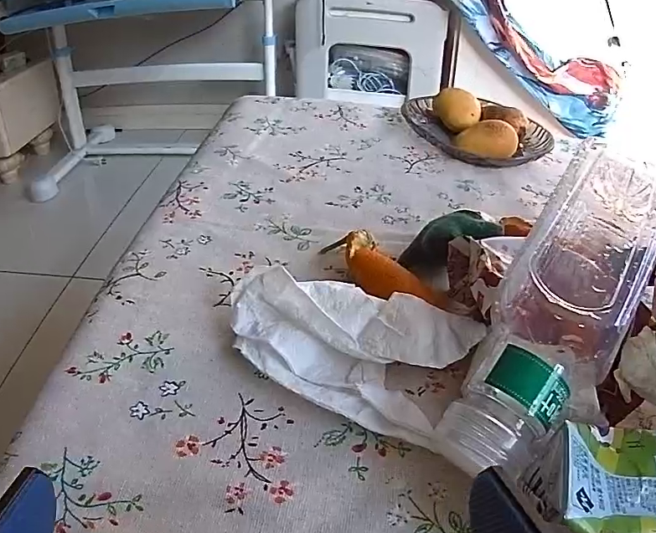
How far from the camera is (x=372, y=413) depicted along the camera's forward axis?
213mm

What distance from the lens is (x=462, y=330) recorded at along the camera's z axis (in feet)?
0.805

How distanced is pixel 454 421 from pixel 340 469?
0.050m

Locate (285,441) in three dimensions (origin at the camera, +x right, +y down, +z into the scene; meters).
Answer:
(-0.017, 0.072, 0.205)

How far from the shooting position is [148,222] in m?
0.332

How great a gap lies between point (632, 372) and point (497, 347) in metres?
0.066

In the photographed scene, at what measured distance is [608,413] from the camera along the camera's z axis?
0.707 feet

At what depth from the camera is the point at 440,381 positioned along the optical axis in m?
0.242

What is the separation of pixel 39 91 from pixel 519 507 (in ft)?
5.090

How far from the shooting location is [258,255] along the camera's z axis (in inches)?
12.24

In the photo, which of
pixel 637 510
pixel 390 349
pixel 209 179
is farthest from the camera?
pixel 209 179

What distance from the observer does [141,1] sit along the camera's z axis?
2.918 ft

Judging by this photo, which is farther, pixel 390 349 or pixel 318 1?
pixel 318 1

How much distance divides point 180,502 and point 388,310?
12.8cm

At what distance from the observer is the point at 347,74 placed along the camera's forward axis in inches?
48.38

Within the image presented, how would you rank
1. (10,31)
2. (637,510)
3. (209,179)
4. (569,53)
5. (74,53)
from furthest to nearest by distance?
(74,53)
(569,53)
(10,31)
(209,179)
(637,510)

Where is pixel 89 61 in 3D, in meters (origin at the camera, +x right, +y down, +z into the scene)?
(-0.694, -0.644, 1.359)

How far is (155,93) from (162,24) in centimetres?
22.5

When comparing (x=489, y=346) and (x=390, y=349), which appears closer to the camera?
(x=489, y=346)

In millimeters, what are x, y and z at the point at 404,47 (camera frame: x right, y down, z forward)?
(192, -526, 1153)

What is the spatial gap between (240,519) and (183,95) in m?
1.473

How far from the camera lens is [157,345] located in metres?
0.242
